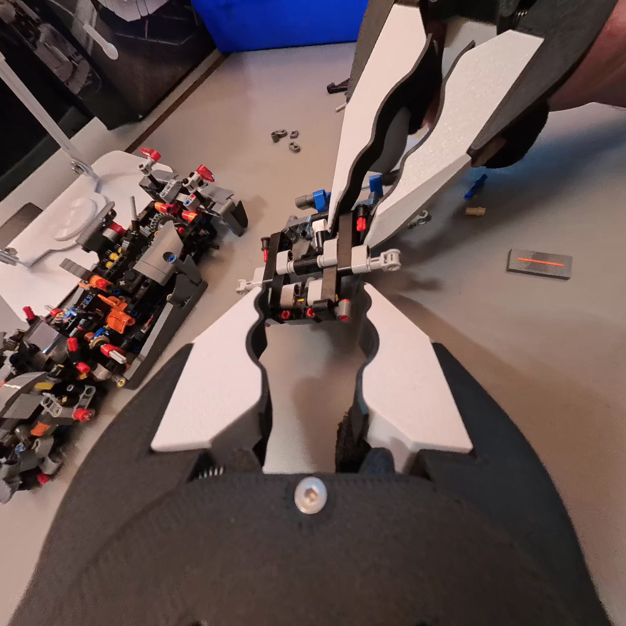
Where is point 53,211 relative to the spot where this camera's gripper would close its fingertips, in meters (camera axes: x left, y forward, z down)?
(0.336, 0.188, -0.116)

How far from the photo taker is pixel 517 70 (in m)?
0.10

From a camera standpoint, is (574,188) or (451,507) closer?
(451,507)

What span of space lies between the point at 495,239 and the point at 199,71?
19.95 inches

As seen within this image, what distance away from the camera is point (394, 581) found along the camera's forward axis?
0.130ft

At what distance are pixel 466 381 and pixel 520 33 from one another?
0.13 m

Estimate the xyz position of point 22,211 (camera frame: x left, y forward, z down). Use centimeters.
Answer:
(41.0, 37.1, -14.4)

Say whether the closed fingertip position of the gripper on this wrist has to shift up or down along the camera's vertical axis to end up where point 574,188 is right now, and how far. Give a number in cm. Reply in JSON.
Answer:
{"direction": "up", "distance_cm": 7.1}

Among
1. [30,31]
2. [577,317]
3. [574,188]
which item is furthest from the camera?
[30,31]

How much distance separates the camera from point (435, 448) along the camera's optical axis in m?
0.06

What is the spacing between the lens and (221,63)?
0.41 m

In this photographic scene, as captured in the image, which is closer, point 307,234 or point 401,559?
point 401,559

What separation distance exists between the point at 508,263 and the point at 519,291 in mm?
20

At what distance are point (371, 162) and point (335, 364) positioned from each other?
0.12 meters

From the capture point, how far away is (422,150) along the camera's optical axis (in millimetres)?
120

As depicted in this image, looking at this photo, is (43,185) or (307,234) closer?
(307,234)

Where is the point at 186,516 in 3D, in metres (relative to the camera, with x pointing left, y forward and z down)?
(0.022, 0.046, 0.036)

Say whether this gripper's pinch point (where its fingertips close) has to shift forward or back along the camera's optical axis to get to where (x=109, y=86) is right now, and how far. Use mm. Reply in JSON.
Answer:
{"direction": "forward", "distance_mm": 204}

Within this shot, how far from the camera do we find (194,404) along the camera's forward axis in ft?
0.23

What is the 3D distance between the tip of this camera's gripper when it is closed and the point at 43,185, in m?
0.49

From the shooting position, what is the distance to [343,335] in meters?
0.18

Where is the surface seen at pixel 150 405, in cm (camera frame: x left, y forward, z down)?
(4.4, 7.0, 2.5)

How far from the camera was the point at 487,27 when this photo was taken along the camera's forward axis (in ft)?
0.38

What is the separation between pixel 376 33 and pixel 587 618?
0.647 ft

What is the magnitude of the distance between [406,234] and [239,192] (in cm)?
17.5

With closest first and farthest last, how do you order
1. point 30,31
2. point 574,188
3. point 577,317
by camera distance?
point 577,317 < point 574,188 < point 30,31

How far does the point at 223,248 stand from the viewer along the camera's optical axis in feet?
0.80
